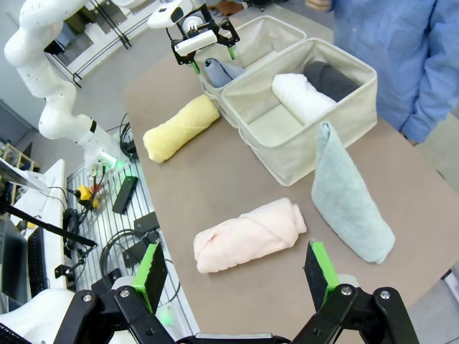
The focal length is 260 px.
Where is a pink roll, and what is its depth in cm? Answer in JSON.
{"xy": [265, 231], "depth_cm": 44.4}
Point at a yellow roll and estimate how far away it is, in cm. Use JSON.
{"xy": [163, 140], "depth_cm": 67.2}
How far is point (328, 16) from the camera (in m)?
2.174
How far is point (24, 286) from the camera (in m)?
0.792
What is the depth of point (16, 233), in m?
0.887
